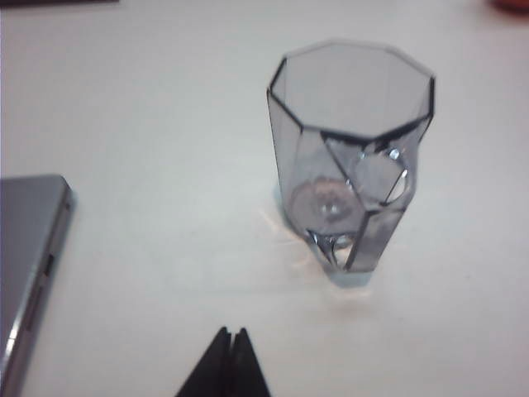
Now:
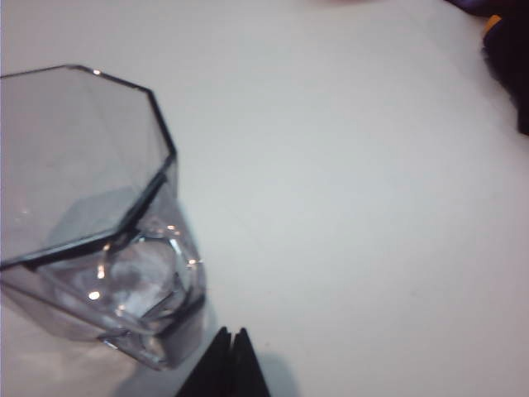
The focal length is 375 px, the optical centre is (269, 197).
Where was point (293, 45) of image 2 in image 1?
[474, 53]
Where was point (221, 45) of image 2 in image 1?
[408, 51]
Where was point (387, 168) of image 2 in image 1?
out of view
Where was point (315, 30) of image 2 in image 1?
[494, 42]
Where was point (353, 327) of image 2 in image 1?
out of view
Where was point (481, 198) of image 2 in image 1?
out of view
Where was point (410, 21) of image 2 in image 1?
out of view
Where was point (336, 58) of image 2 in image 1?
[517, 66]
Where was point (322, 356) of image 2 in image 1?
[514, 295]
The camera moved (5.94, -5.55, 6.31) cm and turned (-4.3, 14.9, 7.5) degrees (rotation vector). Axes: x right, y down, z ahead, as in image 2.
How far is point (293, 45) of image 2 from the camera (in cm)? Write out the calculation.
Match in image 1: (474, 53)
Lens distortion: small
Without the rotation = (474, 53) rotated by (4.3, -14.9, -7.5) degrees = (345, 17)
Disparity in x = 345 − 293 = 52 px
Pixels from centre = 345 − 269 = 76 px
Depth = (focal length × move right − pixels from centre × move ahead) / disparity = (375 × 5.94 − 76 × 6.31) / 52 = (2227.5 − 479.56) / 52 = 1747.94 / 52 = 33.6 cm
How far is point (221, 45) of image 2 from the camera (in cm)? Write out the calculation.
Match in image 1: (408, 51)
Lens distortion: small
Without the rotation = (408, 51) rotated by (4.3, -14.9, -7.5) degrees = (286, 16)
Disparity in x = 286 − 221 = 65 px
Pixels from centre = 286 − 269 = 17 px
Depth = (focal length × move right − pixels from centre × move ahead) / disparity = (375 × 5.94 − 17 × 6.31) / 65 = (2227.5 − 107.27) / 65 = 2120.23 / 65 = 32.6 cm
